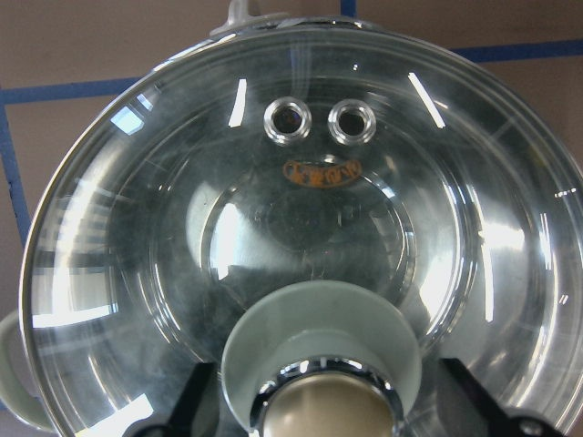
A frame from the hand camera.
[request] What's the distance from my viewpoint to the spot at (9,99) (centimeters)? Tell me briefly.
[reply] Along the camera's viewing axis, the spot at (9,99) is 28.0cm out.
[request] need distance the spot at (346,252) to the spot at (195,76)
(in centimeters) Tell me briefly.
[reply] The spot at (346,252) and the spot at (195,76) sit about 14.3cm from each other.
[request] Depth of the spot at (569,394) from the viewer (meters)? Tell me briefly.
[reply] Measured from the camera, the spot at (569,394) is 0.181m away.
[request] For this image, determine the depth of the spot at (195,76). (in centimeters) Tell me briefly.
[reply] The estimated depth of the spot at (195,76) from the camera is 15.6cm.
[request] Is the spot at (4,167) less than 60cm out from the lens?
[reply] yes
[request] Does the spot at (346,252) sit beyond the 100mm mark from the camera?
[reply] yes
